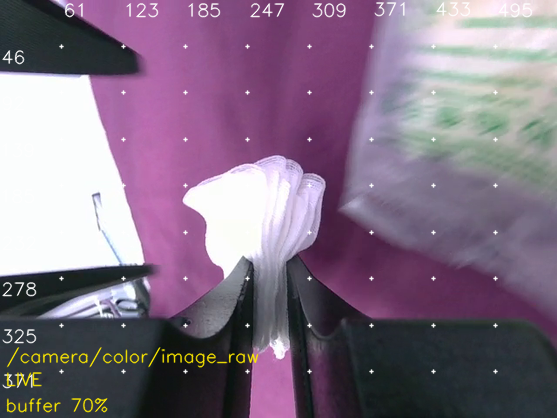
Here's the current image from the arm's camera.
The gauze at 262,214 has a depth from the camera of 12.4 cm.
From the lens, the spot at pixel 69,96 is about 49.6 cm away.
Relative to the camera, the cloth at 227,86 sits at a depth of 18.4 cm.
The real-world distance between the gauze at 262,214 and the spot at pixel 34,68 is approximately 11.0 cm.
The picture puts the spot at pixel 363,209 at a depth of 13.2 cm.
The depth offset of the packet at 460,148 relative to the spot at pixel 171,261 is -28.5 cm.
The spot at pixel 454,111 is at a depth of 7.3 cm.
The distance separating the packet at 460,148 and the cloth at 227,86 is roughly 13.8 cm.
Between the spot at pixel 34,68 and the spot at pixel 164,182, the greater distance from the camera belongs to the spot at pixel 164,182.
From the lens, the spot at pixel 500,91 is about 6.2 cm away.
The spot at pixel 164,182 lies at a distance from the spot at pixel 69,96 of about 31.5 cm.
